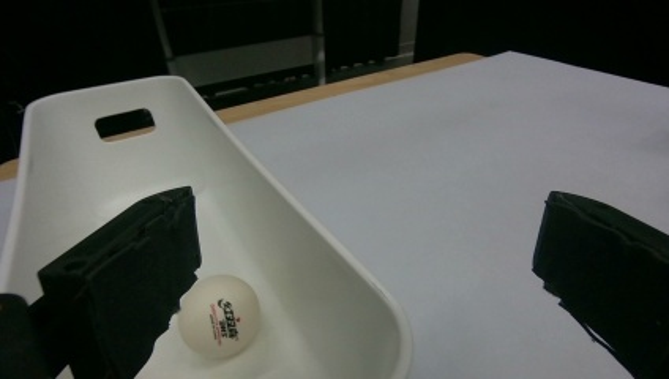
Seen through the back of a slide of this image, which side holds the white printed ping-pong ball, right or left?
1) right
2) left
1)
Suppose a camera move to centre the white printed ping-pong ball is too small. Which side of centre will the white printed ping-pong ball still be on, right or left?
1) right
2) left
2)
